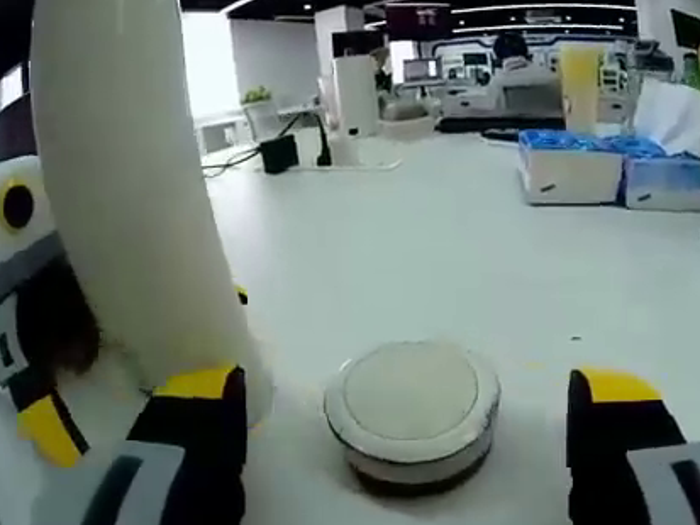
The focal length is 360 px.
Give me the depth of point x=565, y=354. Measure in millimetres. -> ~152 mm.
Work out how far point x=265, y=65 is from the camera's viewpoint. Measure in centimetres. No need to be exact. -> ~531 cm.
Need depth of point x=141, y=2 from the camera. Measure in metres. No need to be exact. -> ~0.08 m.
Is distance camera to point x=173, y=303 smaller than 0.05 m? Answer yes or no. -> No.
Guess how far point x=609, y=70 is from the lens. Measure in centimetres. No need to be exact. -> ~46 cm.
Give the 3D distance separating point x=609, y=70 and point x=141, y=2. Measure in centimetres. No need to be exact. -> ~72 cm.
